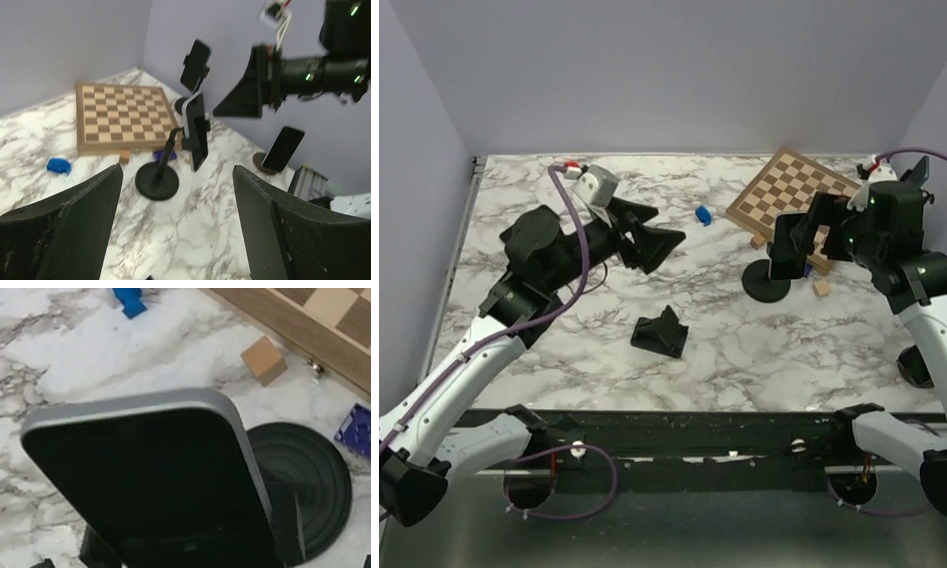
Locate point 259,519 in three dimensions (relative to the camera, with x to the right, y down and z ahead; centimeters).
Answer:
(2.7, 3.3, 18.7)

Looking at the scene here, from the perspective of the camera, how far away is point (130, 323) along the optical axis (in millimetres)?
495

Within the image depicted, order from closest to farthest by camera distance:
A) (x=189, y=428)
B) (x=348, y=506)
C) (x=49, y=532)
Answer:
1. (x=189, y=428)
2. (x=348, y=506)
3. (x=49, y=532)

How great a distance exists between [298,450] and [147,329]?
0.181 metres

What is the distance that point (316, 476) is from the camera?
0.385 meters

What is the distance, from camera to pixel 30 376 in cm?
51.9

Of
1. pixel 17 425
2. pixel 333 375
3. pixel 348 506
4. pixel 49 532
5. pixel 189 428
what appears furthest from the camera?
pixel 17 425

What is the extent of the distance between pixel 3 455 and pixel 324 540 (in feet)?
1.005

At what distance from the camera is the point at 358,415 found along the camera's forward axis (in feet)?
1.295

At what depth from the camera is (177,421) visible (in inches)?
6.06

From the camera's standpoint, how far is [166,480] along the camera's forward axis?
0.175 meters

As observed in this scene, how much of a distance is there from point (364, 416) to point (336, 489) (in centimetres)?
5.9

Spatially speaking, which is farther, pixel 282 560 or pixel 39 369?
pixel 39 369

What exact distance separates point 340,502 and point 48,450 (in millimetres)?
264

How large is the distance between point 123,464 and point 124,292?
1.082ft

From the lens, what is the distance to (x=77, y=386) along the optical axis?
1.635ft

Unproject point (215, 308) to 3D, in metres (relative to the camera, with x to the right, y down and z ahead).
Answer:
(0.026, -0.100, 0.469)

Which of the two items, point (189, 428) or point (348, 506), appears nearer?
point (189, 428)

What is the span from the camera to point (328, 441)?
0.396m

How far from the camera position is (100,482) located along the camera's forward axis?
0.179 m

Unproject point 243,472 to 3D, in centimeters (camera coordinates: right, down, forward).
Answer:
(1.9, 1.4, 16.7)

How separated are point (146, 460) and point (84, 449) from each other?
0.019 m

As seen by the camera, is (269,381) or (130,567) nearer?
(130,567)
